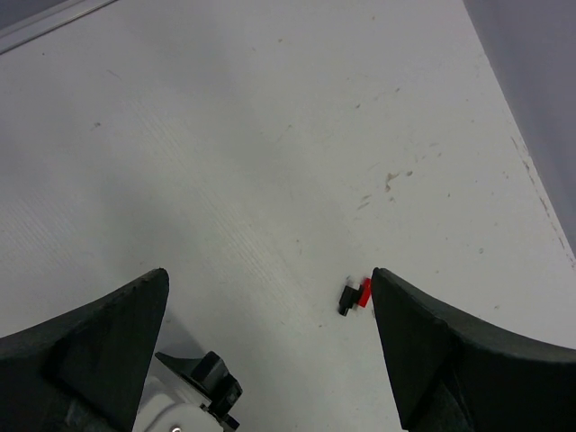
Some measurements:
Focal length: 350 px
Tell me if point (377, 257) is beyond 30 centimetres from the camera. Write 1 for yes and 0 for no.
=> 1
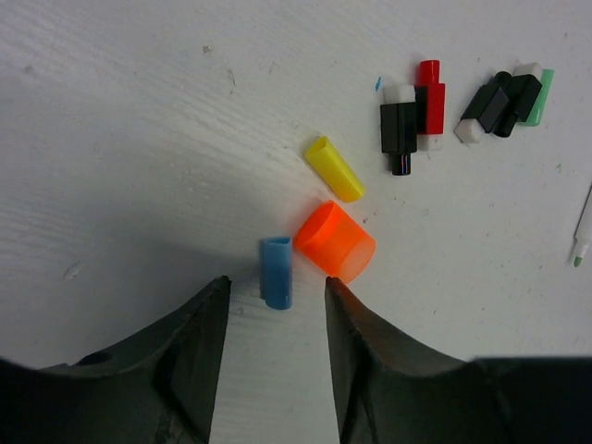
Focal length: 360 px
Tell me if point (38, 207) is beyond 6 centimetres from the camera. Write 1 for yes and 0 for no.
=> 1
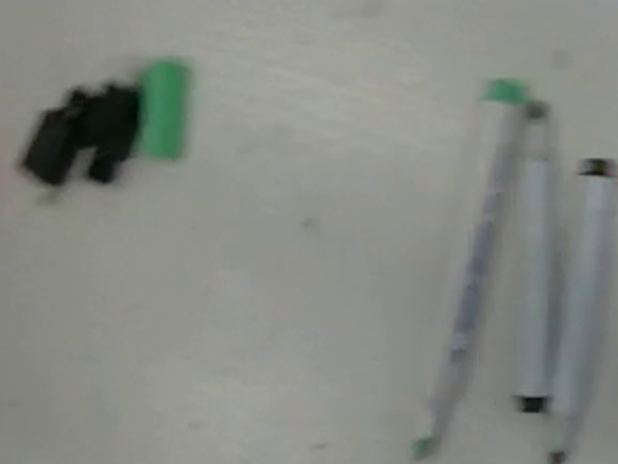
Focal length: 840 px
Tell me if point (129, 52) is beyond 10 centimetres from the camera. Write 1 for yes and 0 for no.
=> 1
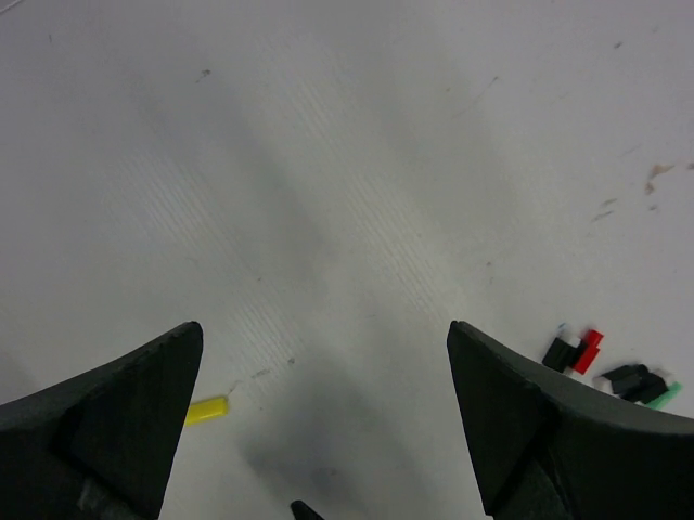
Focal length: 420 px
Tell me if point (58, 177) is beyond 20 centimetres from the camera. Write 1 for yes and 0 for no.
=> 1
